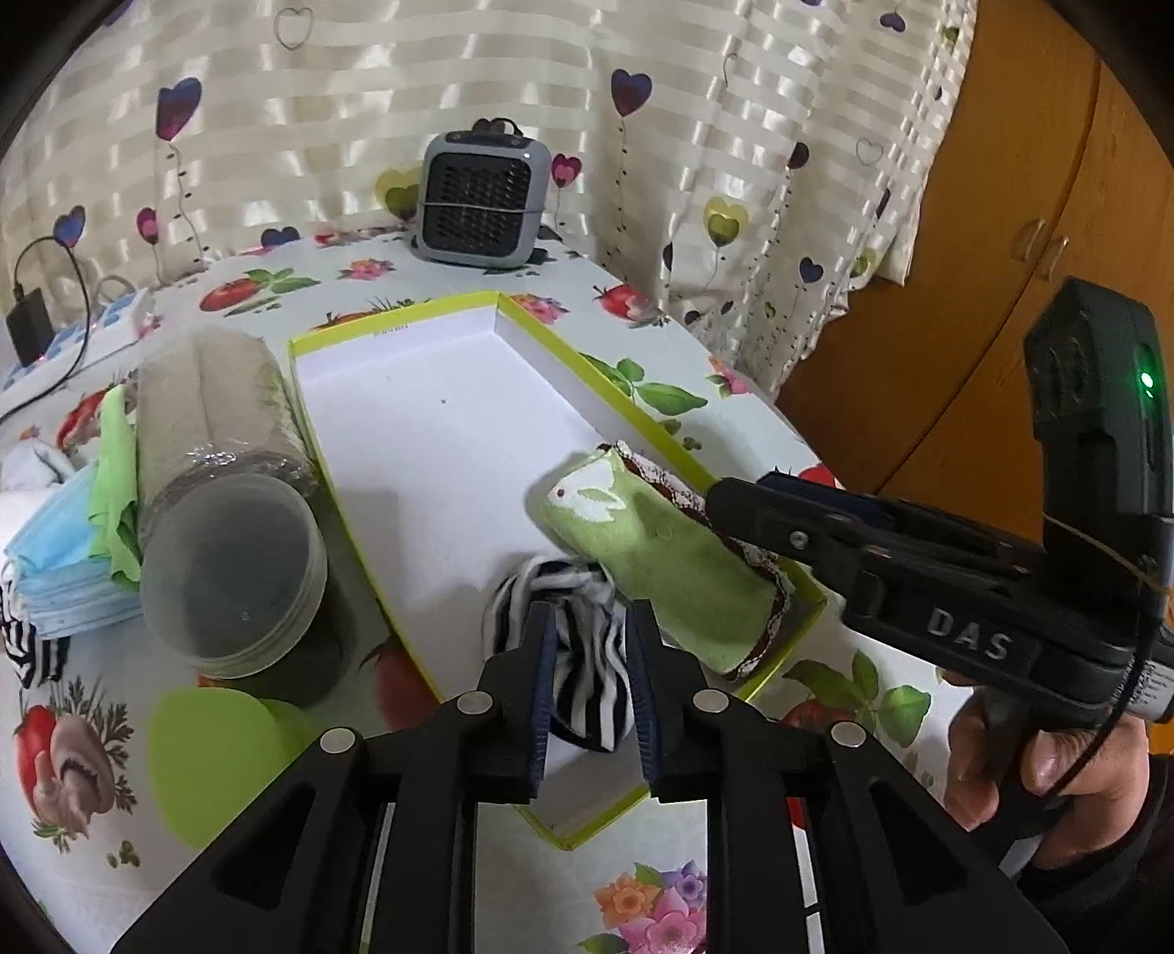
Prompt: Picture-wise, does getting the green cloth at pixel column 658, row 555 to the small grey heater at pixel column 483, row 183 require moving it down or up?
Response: Up.

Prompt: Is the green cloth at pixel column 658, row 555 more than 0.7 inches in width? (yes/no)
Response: Yes.

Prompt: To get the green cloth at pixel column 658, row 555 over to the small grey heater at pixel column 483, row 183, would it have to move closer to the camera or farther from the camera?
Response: Farther.

